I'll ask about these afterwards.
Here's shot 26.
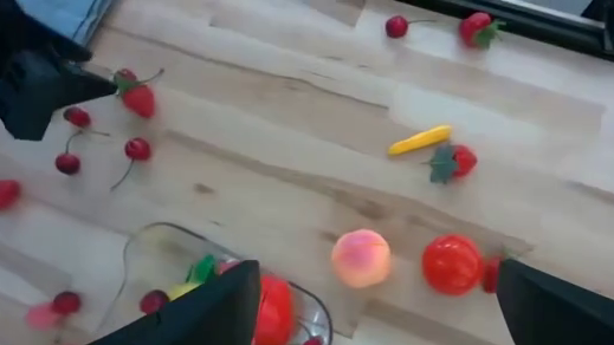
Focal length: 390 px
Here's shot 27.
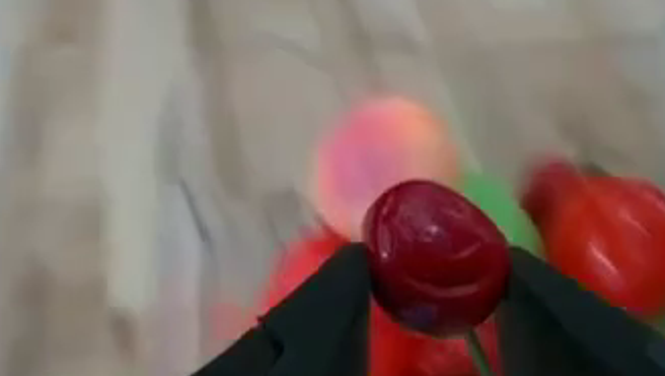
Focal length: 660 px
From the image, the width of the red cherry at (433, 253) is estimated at 1.0 inches.
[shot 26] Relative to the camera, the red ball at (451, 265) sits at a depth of 13.1 inches.
